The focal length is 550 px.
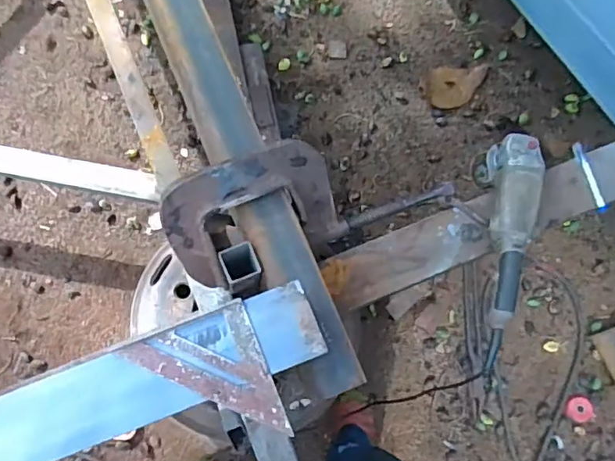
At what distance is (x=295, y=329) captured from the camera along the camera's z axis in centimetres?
69.6

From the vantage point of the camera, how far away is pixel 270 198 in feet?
2.714

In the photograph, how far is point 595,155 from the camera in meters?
1.078

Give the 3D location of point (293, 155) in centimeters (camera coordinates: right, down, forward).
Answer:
(-2.3, -10.6, 79.1)

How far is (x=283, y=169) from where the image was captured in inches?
31.65

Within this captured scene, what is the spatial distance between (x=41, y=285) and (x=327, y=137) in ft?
2.809

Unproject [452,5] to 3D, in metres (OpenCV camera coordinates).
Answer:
(0.414, -0.657, 1.701)

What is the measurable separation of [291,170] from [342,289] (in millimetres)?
243

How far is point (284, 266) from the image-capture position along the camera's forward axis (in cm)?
80.4

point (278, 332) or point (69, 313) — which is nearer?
point (278, 332)

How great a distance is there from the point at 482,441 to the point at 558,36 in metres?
0.923

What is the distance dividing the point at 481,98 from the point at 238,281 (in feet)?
3.587

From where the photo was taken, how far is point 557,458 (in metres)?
1.374

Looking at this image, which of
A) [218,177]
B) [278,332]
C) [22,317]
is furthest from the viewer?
[22,317]

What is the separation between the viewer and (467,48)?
65.34 inches

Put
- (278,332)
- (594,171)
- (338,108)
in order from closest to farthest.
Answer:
(278,332) < (594,171) < (338,108)

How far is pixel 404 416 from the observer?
137.4cm

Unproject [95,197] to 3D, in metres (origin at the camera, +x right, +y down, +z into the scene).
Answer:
(-0.569, -0.089, 1.423)

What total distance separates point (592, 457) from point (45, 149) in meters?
1.590

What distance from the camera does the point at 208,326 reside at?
0.687m

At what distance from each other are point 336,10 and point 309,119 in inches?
14.08

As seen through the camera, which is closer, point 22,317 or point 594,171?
point 594,171

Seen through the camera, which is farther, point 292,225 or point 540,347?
point 540,347
